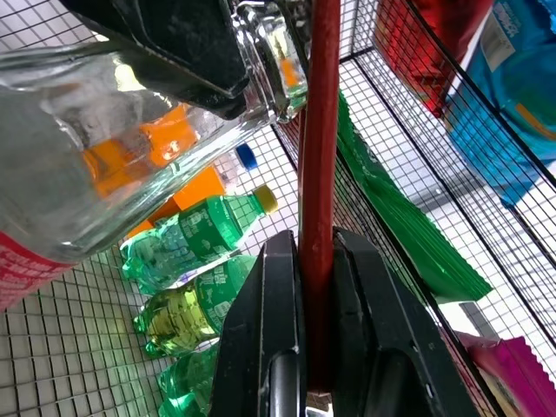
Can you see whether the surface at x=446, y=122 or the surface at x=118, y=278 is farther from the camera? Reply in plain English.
The surface at x=446, y=122.
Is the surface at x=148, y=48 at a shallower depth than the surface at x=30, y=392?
yes
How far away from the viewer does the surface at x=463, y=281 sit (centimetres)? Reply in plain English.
The surface at x=463, y=281 sits about 15.9 cm away.
